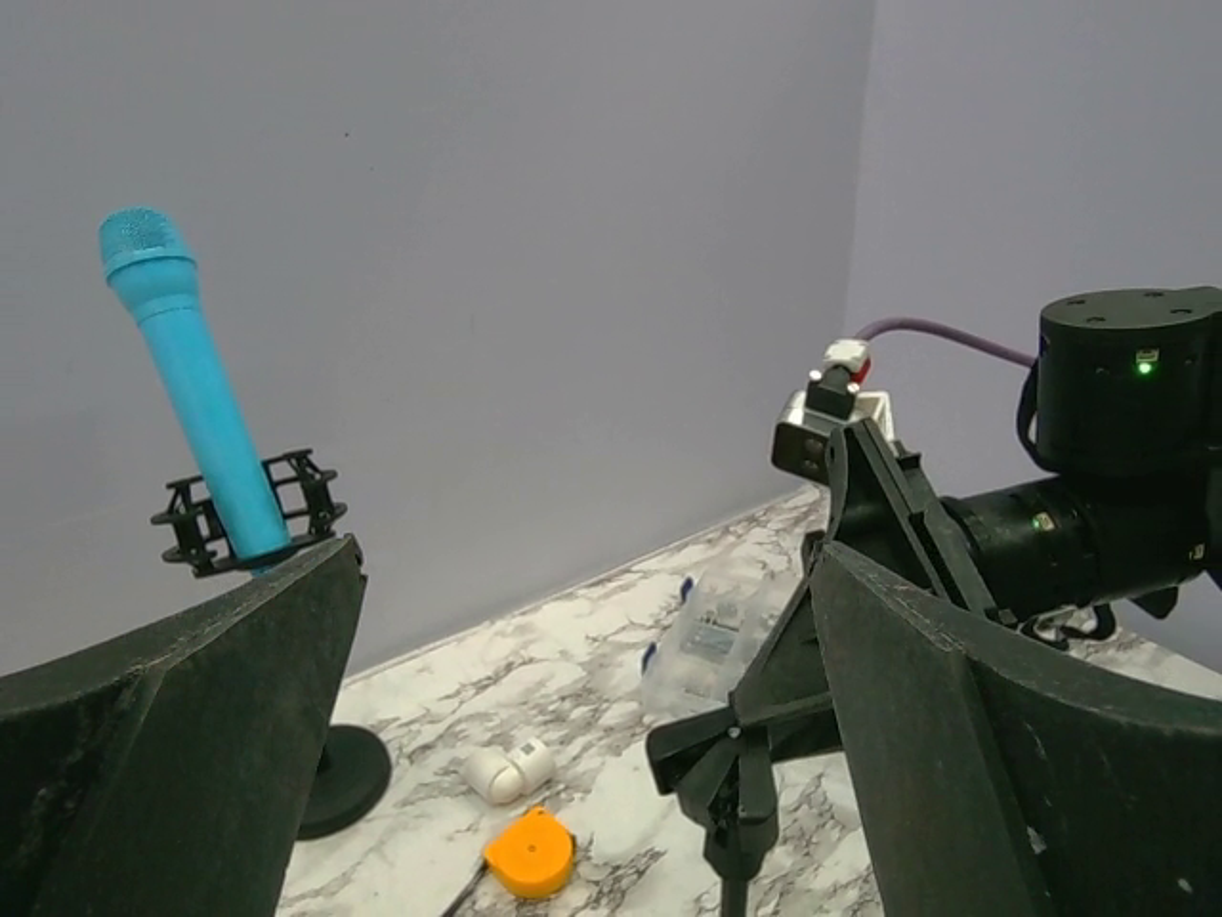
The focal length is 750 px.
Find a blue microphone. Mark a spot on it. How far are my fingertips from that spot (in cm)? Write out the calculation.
Where the fingertips would meet: pixel (584, 562), depth: about 14.9 cm
Blue microphone: pixel (146, 256), depth: about 42.3 cm
Forward = object depth - fingertip depth = 42.3 - 14.9 = 27.4 cm
Right of the fingertips: about -26.2 cm
Down from the fingertips: about -13.9 cm
Distance = sqrt(forward^2 + right^2 + down^2) = sqrt(27.4^2 + (-26.2)^2 + (-13.9)^2) = 40.4 cm
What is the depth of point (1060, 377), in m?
0.280
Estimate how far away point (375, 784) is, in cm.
60.9
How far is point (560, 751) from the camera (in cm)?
65.1
